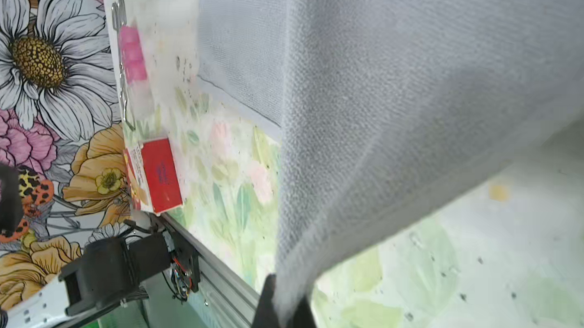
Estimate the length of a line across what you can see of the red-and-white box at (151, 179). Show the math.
Actual span ~ 10.3 cm
Edges: (143, 141), (159, 212)
Apparent span = sqrt((159 - 143)**2 + (212 - 141)**2) = 73 px
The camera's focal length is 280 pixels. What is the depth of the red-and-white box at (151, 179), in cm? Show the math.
Distance from the camera = focal length * actual span / apparent span = 280 * 10.3 / 73 = 39.5 cm
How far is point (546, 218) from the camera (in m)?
0.118
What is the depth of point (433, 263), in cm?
15.7
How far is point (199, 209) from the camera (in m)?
0.392
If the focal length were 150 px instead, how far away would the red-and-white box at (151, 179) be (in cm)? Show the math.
Distance from the camera = focal length * actual span / apparent span = 150 * 10.3 / 73 = 21.2 cm
